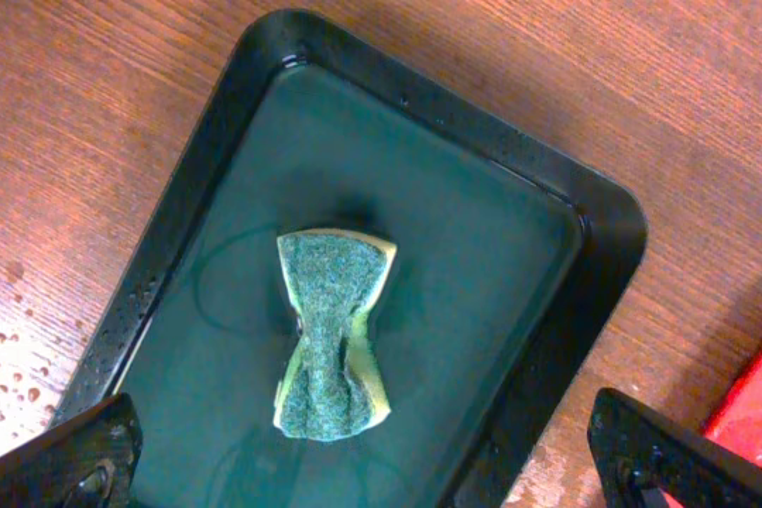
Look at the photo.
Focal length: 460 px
With respect to the fingers, the pale green hourglass-shaped sponge @ (330, 402) is located on the left.
Projected onto the approach axis, the distance from the fingertips to the pale green hourglass-shaped sponge @ (330, 402) comes to 8.5 cm.
